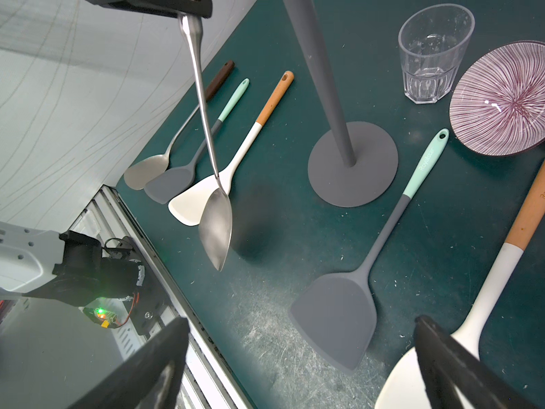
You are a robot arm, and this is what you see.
Q1. Depth reading at the spot at 209,49 in mm?
A1. Approx. 646 millimetres

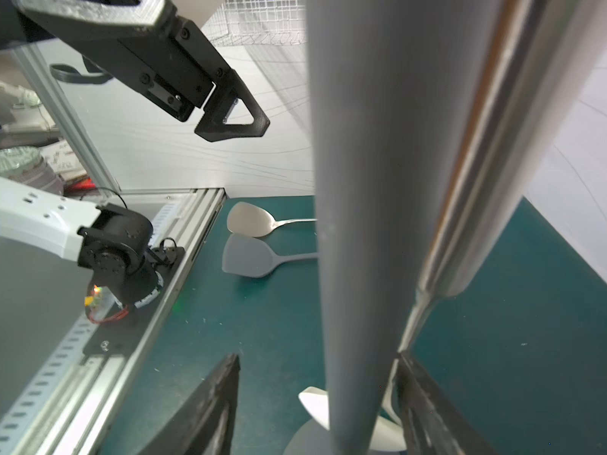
Q2. Depth reading at the spot at 103,157 in mm?
A2. Approx. 661 millimetres

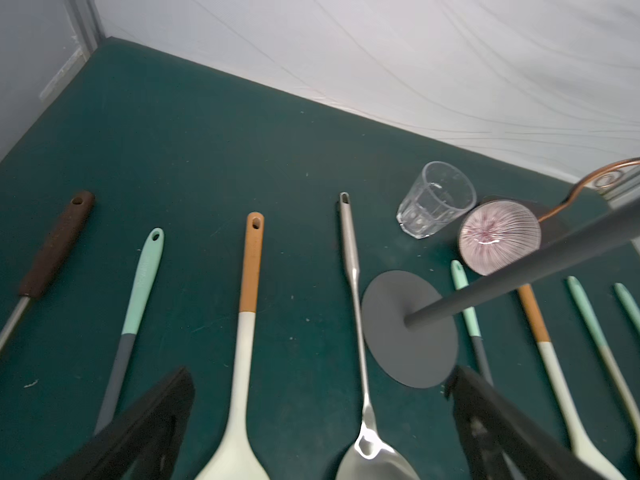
Q3. Depth reading at the spot at 353,241 in mm?
A3. Approx. 370 millimetres

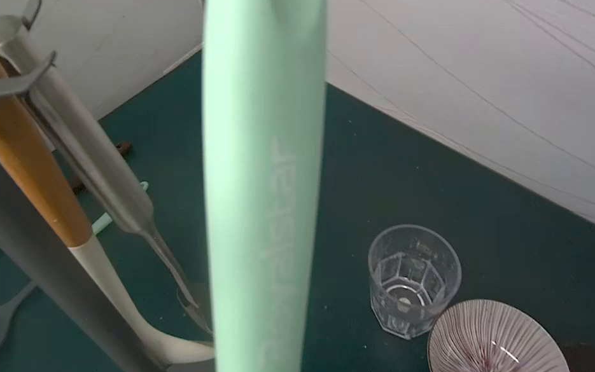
Q4. Depth reading at the spot at 445,295 in mm?
A4. Approx. 429 millimetres

